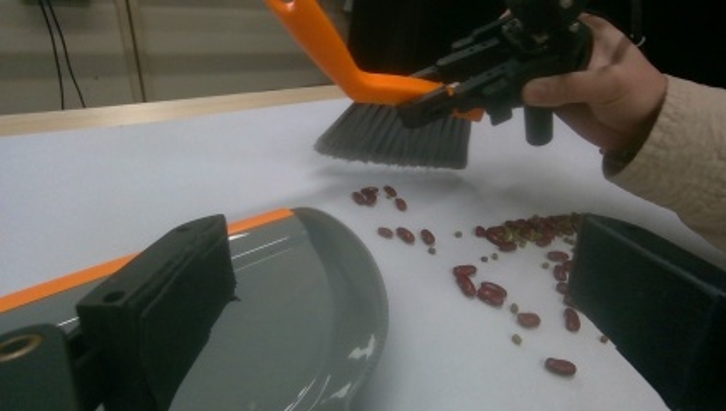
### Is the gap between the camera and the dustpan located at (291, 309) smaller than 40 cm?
yep

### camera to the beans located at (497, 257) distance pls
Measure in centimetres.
around 26.5 cm

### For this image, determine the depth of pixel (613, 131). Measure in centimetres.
around 28.5 cm

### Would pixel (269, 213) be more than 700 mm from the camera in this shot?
nope

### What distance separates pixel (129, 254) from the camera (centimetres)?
around 21.4 cm

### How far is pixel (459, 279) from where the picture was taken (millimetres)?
around 238 mm

